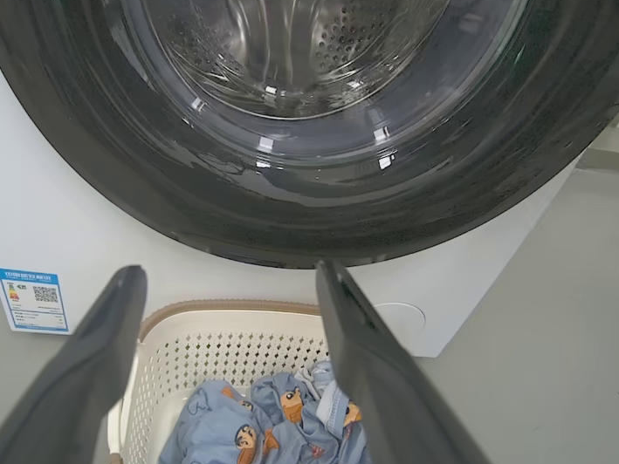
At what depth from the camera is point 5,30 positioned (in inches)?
9.87

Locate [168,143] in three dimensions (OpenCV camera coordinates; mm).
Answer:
(-114, -71, 333)

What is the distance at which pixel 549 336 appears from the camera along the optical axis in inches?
29.97

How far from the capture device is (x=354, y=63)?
379 mm

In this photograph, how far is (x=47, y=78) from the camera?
0.905ft

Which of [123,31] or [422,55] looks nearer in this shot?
[123,31]

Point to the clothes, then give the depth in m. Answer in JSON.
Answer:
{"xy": [262, 453], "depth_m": 0.427}

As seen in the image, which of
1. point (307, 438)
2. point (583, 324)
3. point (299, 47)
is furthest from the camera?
point (583, 324)

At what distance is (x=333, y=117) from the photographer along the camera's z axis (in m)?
0.399

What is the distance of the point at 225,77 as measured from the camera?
357mm

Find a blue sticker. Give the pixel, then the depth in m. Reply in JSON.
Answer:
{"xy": [33, 299], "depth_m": 0.446}

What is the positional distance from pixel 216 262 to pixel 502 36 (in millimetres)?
325

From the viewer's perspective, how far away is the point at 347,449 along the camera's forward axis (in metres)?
0.432

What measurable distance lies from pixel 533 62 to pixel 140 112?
0.970 feet

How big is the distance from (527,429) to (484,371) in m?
0.085

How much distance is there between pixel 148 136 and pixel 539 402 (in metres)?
0.622

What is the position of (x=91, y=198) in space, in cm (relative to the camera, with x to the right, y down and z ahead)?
(-20.0, -2.9, 37.2)

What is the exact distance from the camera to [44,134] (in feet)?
0.987

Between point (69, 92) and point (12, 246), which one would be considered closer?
point (69, 92)

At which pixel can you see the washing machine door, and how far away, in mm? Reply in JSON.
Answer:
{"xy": [122, 114], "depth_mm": 310}
